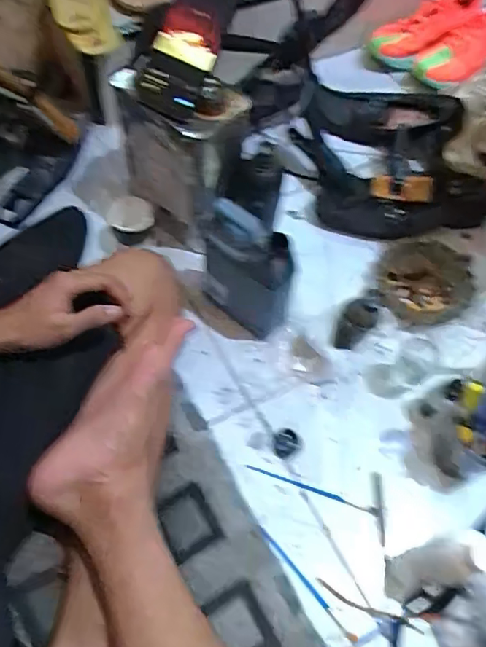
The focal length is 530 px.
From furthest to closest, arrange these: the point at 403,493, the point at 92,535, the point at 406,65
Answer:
the point at 406,65 > the point at 403,493 > the point at 92,535

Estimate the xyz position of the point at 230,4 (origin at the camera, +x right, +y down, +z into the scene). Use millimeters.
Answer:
(-21, -570, 937)

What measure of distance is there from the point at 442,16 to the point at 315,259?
1.941 ft

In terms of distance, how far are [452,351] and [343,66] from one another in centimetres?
65.0

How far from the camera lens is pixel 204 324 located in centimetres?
75.8

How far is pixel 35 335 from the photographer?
0.532 metres

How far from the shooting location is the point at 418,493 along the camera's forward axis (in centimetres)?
67.3

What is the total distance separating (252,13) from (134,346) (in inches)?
26.99

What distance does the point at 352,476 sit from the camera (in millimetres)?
681

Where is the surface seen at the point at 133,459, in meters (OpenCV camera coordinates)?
(-0.109, 0.135, 0.537)

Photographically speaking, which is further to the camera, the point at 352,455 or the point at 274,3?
the point at 274,3

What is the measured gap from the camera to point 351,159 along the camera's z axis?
0.968 metres

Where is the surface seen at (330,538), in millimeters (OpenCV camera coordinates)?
(103, 254, 639)

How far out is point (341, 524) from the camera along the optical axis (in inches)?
25.54

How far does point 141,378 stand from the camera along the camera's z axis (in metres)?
0.560

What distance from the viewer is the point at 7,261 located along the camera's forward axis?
833 mm

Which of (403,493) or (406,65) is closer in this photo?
(403,493)

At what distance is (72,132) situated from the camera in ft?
2.654

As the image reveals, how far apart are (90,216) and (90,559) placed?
0.513 meters

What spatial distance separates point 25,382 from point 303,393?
35.4cm

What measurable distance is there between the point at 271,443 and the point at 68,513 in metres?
0.266

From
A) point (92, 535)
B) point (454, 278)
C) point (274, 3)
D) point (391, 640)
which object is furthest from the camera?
point (274, 3)
